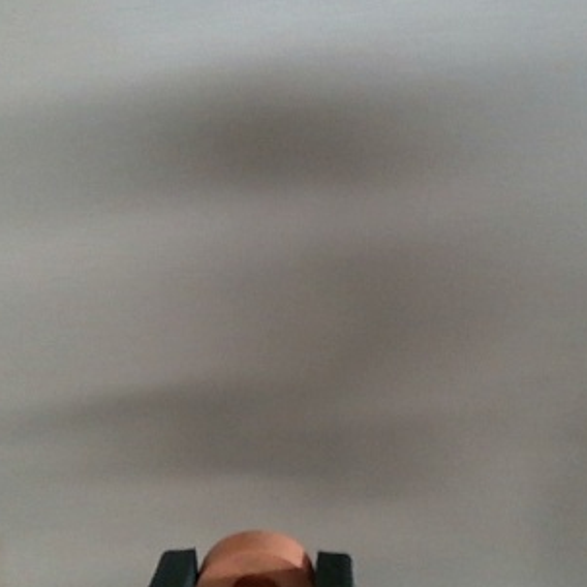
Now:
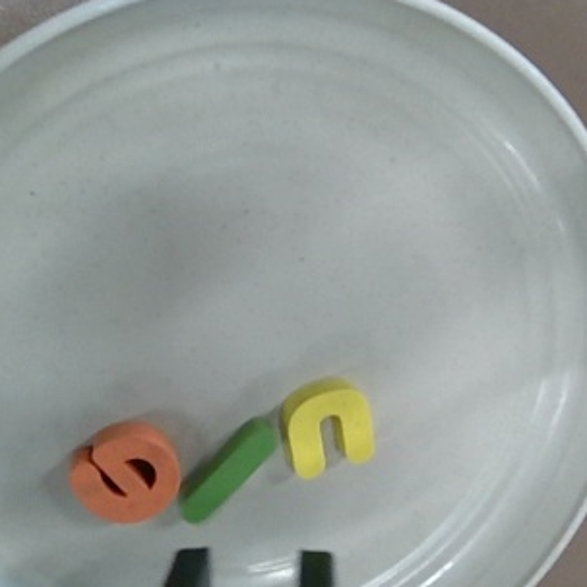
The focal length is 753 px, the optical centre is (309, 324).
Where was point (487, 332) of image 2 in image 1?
out of view
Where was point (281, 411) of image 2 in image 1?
out of view
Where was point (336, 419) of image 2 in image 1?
out of view
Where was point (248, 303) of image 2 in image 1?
out of view
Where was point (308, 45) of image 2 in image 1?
out of view
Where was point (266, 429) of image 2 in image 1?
out of view
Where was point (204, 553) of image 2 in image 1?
on the gripper
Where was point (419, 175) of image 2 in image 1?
out of view
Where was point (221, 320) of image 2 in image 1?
out of view
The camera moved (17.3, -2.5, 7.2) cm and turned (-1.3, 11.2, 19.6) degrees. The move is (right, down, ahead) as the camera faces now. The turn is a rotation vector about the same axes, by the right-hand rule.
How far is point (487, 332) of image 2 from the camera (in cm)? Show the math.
In image 1: out of view, so can't triangulate
Depth by eye ≈ 21.3 cm
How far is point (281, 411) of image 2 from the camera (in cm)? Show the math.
In image 1: out of view, so can't triangulate
Depth by eye ≈ 20.4 cm
